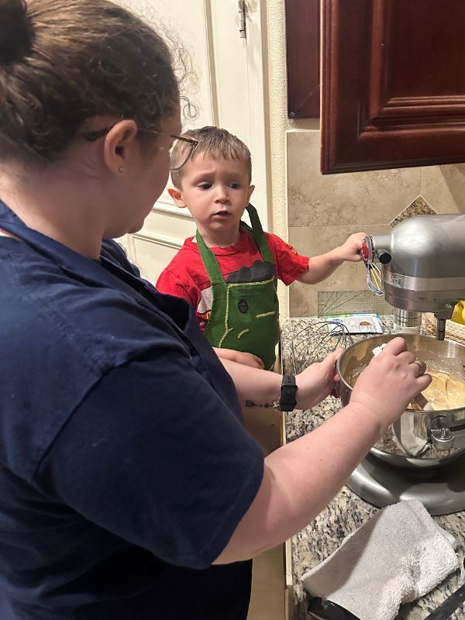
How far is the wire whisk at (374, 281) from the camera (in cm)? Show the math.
Opposite edges: (372, 263), (375, 295)
Real span ≈ 5.4 cm
Apparent span = √((375 - 372)² + (295 - 263)²) = 32 px
Focal length ≈ 480 px
Distance from the camera = focal length · real span / apparent span = 480 · 5.4 / 32 = 81.0 cm
